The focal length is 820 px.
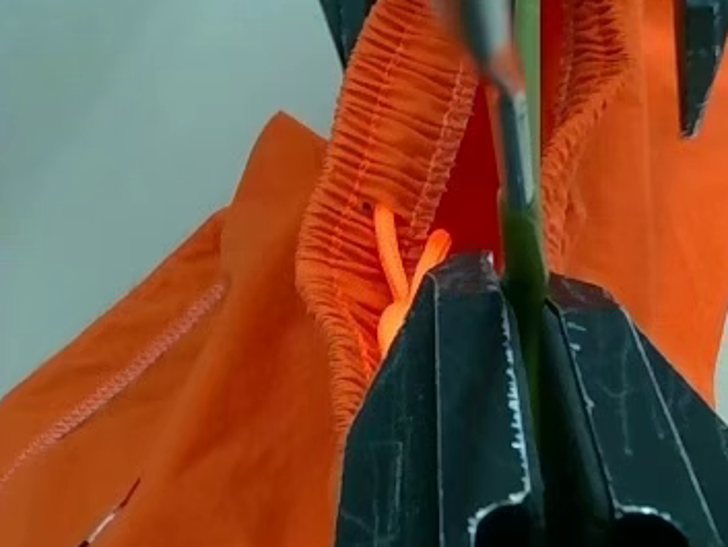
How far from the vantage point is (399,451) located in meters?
0.064

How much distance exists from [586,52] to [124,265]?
8.77 inches

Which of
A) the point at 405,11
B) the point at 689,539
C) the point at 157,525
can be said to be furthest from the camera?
the point at 157,525

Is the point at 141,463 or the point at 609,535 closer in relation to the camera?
the point at 609,535

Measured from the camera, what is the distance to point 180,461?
0.858ft

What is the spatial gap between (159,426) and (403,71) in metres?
0.174

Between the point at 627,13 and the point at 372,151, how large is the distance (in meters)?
0.056

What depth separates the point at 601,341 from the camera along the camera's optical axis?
0.233ft

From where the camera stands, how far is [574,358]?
0.227ft

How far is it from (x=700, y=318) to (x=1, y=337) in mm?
246

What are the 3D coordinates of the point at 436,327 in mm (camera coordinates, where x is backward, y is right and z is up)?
(-74, 7, -5)

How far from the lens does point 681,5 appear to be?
0.577 ft

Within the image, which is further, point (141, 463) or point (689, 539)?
point (141, 463)

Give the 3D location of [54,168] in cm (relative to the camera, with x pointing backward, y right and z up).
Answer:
(-33.4, -12.2, 4.2)

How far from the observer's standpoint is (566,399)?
6.7 cm

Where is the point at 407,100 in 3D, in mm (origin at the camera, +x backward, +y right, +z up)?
(-135, 7, 29)

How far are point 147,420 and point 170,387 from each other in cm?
1.2

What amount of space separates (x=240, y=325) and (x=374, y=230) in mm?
144

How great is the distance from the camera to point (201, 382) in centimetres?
26.8

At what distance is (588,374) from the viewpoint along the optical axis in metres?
0.068

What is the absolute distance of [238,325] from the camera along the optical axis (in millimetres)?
273

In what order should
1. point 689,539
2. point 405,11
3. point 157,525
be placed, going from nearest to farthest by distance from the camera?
point 689,539, point 405,11, point 157,525

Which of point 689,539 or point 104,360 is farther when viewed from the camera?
point 104,360
